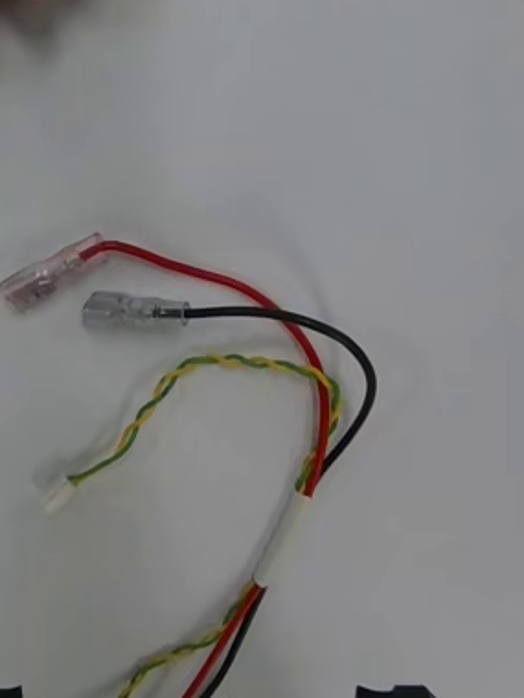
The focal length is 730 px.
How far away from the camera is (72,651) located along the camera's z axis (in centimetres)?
16.8

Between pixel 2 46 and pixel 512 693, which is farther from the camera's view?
pixel 512 693

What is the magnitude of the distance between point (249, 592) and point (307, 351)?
59mm

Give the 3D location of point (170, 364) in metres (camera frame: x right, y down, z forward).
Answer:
(-0.020, 0.003, 0.153)

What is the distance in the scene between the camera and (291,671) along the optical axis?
177mm

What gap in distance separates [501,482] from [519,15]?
98 millimetres

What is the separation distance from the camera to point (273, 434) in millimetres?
160

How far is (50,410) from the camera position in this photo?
0.152m

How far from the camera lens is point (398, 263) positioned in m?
0.153

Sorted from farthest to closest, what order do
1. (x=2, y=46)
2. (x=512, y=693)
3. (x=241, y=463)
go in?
(x=512, y=693), (x=241, y=463), (x=2, y=46)

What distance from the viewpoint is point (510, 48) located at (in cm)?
14.5

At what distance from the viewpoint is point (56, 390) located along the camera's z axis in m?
0.151

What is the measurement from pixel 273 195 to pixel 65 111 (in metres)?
0.044

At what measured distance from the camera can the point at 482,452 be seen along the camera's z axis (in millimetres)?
167

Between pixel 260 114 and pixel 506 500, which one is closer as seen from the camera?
pixel 260 114

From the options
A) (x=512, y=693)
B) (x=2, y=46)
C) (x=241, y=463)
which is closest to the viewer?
(x=2, y=46)

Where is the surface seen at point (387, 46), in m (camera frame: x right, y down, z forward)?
(0.024, -0.058, 0.142)

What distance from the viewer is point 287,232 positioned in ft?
0.487

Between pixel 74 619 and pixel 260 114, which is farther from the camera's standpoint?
pixel 74 619

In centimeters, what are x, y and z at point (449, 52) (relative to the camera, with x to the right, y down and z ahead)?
(3.6, -5.7, 14.4)

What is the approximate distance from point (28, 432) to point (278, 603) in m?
0.071

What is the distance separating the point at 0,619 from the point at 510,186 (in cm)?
14.7
